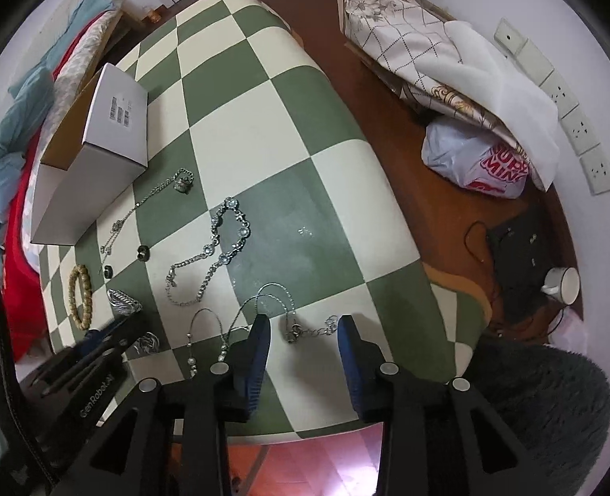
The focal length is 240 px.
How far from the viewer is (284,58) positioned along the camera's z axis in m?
0.152

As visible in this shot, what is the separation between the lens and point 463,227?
501 mm

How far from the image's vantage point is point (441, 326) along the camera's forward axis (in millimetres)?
121

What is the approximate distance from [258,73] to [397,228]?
0.158 meters

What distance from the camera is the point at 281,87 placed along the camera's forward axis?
0.150 metres

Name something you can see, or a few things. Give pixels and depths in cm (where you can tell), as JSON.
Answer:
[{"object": "plastic bag", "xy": [475, 160], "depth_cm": 38.9}, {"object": "white mug", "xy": [562, 283]}, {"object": "crystal necklace", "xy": [222, 248]}, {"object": "thin silver chain", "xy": [300, 332]}]

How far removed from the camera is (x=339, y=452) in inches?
20.79

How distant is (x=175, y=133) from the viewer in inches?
6.73

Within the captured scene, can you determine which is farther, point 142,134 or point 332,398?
point 142,134

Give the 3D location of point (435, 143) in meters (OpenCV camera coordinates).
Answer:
(0.297, -0.241, 0.465)

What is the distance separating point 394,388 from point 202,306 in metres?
0.132

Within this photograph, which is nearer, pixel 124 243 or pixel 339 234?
pixel 339 234

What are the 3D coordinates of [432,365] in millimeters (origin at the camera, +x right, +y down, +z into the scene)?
(75, 68, 117)

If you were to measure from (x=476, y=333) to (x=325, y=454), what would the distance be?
2.120 feet

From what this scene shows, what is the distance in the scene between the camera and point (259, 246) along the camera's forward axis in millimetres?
145

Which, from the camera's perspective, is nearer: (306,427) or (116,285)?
(306,427)

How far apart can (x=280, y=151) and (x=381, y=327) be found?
12.1cm

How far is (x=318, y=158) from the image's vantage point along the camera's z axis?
0.140 metres
